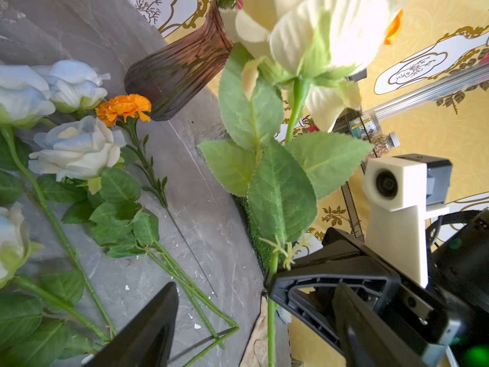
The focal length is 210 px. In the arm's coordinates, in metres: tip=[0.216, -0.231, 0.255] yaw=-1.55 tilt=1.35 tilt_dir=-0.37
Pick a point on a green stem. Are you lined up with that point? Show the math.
Green stem: pixel (22, 280)
Going straight down, the gripper lands at: (43, 319)
Gap right in the image ~ -0.028 m
Gap up in the image ~ 0.025 m
Image right, in the arm's axes = (cos(yaw), sin(yaw)) = (cos(-1.55), sin(-1.55)) = (0.021, -1.000)
Image up, in the arm's axes = (-sin(yaw), cos(yaw)) = (1.000, 0.021)
Move = gap right * image right + gap up * image up = -0.028 * (0.021, -1.000) + 0.025 * (1.000, 0.021) = (0.024, 0.029) m
Target = tip + move = (0.216, -0.231) + (0.024, 0.029) = (0.240, -0.202) m
Distance to move = sqrt(0.024**2 + 0.029**2) = 0.038 m
Lined up (within 0.02 m)? 0.038 >= 0.02, so no
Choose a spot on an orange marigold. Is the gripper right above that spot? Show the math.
Orange marigold: pixel (128, 106)
Going straight down, the gripper lands at: (43, 319)
Gap right in the image ~ -0.033 m (as if seen from straight overhead; perspective puts the point's pixel right of the landing spot)
Gap up in the image ~ 0.240 m
Image right, in the arm's axes = (cos(yaw), sin(yaw)) = (cos(-1.55), sin(-1.55)) = (0.021, -1.000)
Image up, in the arm's axes = (-sin(yaw), cos(yaw)) = (1.000, 0.021)
Move = gap right * image right + gap up * image up = -0.033 * (0.021, -1.000) + 0.240 * (1.000, 0.021) = (0.239, 0.038) m
Target = tip + move = (0.216, -0.231) + (0.239, 0.038) = (0.455, -0.193) m
Distance to move = sqrt(0.239**2 + 0.038**2) = 0.242 m
Lined up (within 0.02 m)? 0.242 >= 0.02, so no
